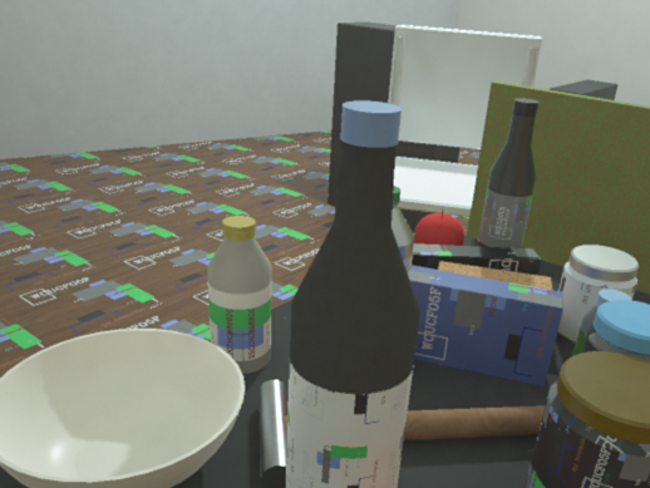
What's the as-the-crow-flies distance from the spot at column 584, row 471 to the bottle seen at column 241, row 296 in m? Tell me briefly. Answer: About 0.329 m apart.
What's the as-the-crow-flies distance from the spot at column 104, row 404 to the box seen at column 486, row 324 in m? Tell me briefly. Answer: About 0.362 m apart.
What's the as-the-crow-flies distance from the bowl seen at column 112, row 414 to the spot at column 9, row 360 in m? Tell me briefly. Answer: About 1.326 m apart.
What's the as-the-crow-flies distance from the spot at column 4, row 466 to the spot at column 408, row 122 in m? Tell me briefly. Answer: About 1.714 m apart.
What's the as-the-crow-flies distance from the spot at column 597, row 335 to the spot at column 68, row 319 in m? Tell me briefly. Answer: About 1.743 m apart.
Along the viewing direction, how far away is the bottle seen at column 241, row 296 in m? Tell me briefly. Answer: Somewhere near 0.583 m.
